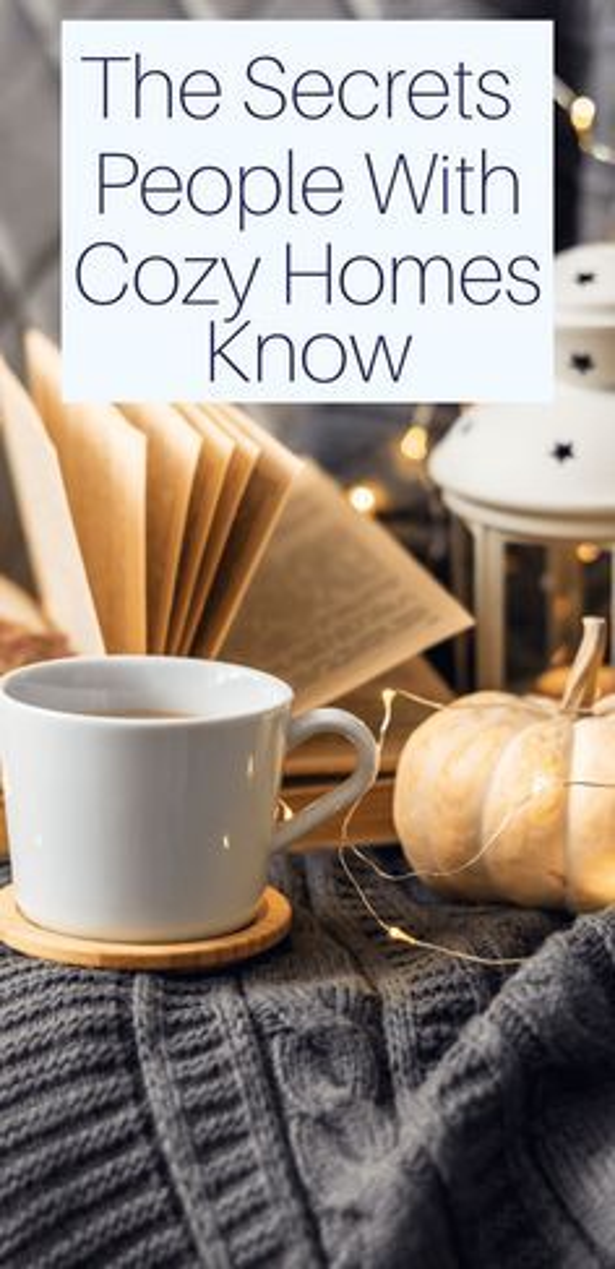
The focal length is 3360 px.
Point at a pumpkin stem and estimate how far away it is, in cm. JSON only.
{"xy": [585, 668], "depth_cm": 106.5}
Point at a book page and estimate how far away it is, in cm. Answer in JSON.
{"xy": [100, 496], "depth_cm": 112.8}
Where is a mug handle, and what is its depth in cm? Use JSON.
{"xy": [347, 785], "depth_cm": 103.8}
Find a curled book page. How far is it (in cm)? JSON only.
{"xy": [337, 600], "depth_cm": 121.8}
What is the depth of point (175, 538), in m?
1.104
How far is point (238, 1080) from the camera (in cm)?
94.7
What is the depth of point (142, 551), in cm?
110.3
